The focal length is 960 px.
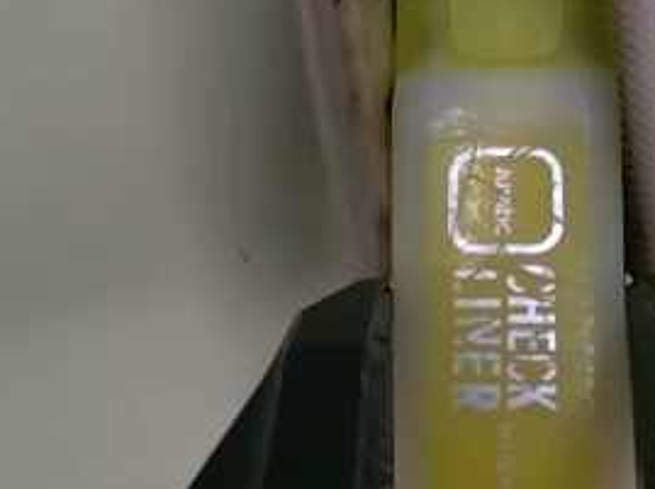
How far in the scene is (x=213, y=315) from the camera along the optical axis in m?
0.144

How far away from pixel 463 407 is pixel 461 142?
0.026 meters

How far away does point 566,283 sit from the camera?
0.093 m

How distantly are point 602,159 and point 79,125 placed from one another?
7.5 cm

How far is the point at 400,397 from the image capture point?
0.094 metres

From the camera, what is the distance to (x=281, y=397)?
7.5 cm

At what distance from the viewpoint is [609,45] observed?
0.095m

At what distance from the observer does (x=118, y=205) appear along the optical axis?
137 mm

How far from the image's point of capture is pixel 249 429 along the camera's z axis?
0.235 feet

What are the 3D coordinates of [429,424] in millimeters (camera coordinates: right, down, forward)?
(10, 18, 94)

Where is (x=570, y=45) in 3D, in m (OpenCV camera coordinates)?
(0.025, -0.020, 0.095)

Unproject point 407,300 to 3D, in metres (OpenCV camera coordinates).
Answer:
(0.008, 0.006, 0.096)

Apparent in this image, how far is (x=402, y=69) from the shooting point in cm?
10.0

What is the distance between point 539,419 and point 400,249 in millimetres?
22

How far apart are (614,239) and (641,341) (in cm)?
1.1

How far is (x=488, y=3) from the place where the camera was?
0.098 metres

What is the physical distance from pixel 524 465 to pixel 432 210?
27 millimetres
